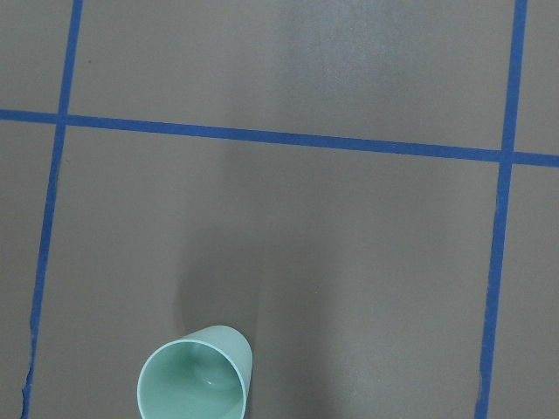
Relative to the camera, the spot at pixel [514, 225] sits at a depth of 0.337 meters.
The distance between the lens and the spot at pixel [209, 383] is 0.352 meters.
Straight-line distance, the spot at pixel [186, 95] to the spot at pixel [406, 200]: 0.219 meters.
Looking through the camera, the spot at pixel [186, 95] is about 0.370 meters away.
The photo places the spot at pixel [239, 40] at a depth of 0.366 meters.
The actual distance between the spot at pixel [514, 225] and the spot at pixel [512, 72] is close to 0.130 meters.
